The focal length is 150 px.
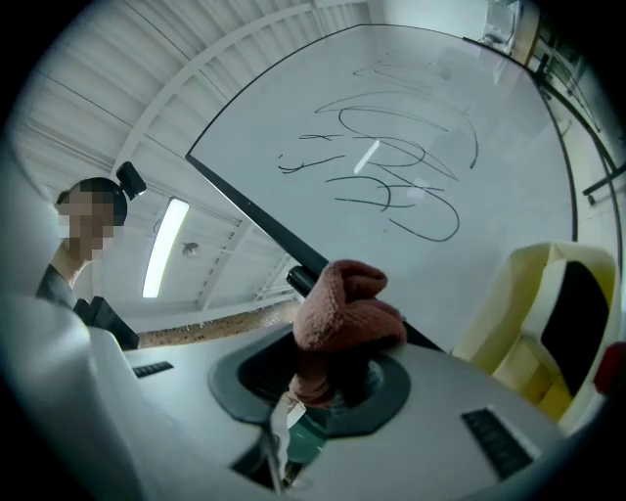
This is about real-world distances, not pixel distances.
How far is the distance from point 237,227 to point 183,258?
86.4 cm

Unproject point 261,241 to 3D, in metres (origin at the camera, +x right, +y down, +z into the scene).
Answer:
(-0.914, -0.133, 2.644)

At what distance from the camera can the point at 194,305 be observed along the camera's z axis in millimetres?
2053

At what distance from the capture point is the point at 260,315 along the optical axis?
118.12 inches

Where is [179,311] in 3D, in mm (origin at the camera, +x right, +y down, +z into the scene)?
(-2029, 976, 1720)

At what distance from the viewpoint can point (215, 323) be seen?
6.701ft

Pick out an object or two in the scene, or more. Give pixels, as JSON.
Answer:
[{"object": "cloth", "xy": [344, 312]}]

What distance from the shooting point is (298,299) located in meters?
4.841

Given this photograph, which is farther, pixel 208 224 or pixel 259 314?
pixel 259 314

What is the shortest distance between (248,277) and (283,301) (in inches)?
66.15

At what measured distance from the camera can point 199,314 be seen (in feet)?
6.358

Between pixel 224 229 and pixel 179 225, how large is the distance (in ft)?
2.838

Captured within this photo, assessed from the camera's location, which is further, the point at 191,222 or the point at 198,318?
the point at 198,318

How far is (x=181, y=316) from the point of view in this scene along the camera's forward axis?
1.661 meters

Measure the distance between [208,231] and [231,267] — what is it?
0.888m

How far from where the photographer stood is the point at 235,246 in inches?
79.40

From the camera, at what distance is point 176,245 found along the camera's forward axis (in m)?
1.403

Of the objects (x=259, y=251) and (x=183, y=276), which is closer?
(x=183, y=276)
